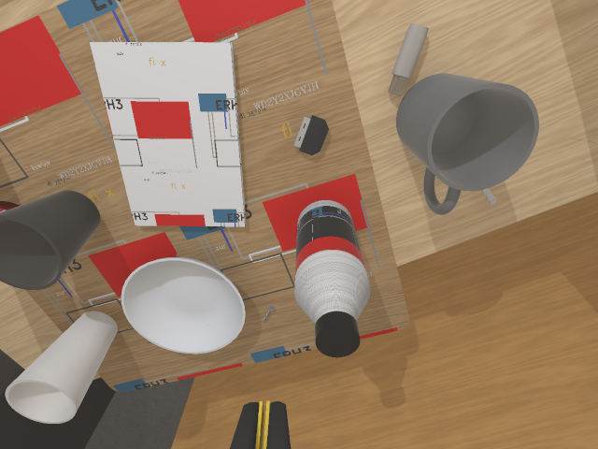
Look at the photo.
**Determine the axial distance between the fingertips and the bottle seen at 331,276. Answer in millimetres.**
143

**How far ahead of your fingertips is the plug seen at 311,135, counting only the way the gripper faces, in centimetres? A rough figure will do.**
26

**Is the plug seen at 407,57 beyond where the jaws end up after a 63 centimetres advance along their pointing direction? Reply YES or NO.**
NO

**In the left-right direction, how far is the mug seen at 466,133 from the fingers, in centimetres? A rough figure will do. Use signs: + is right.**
18

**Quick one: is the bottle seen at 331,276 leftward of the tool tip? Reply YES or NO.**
NO

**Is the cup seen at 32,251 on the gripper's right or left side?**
left

